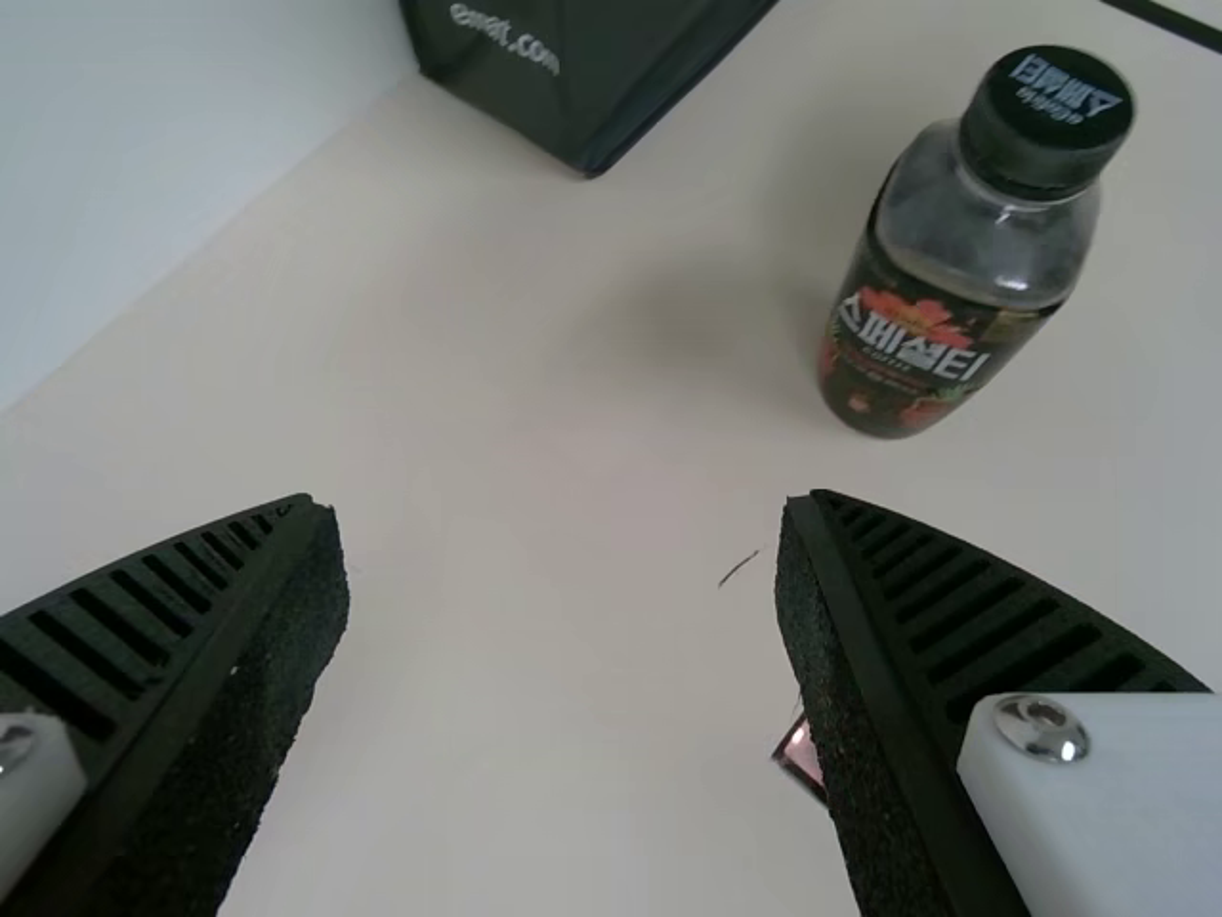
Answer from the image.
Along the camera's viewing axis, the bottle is 23.0 centimeters out.
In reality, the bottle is 6.5 centimeters wide.
